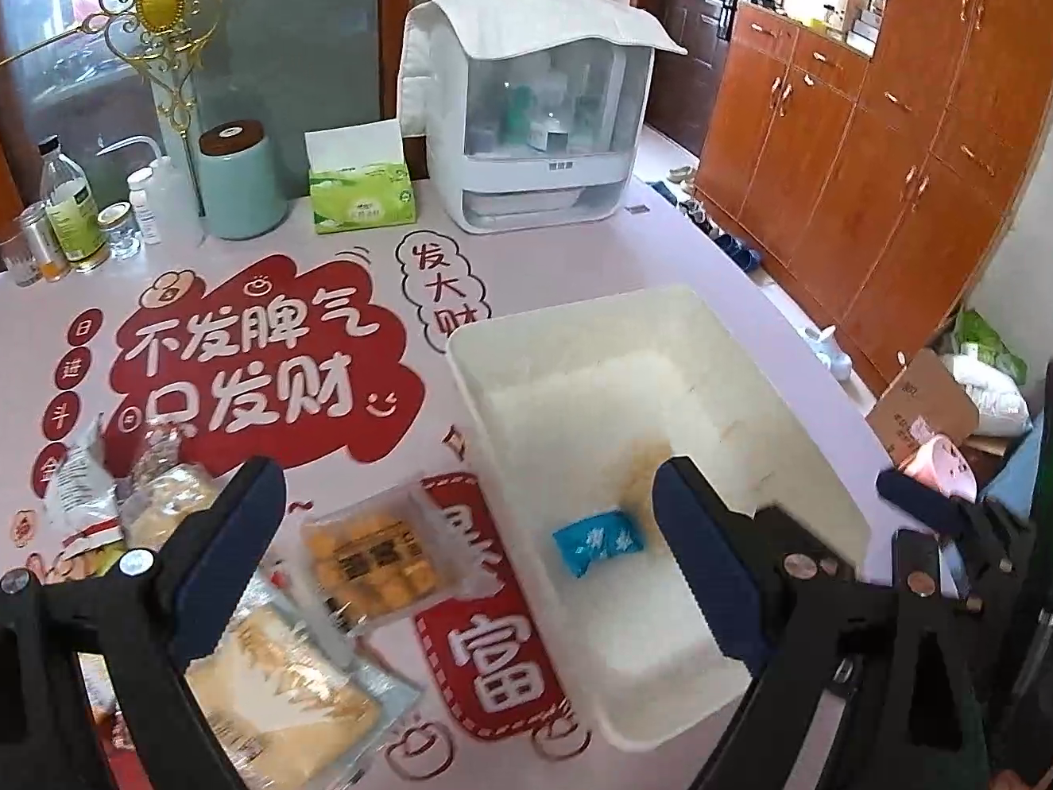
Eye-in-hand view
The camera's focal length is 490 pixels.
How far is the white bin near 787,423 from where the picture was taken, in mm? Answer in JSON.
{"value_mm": 321}
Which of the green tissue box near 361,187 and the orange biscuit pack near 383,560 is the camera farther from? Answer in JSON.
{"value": "green tissue box"}
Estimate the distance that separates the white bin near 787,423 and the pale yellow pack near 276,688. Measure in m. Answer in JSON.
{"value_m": 0.407}
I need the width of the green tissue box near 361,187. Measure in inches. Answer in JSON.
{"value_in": 4.9}
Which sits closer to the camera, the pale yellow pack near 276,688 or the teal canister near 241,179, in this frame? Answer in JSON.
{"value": "pale yellow pack"}
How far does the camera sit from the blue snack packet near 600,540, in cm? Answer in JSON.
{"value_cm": 30.9}
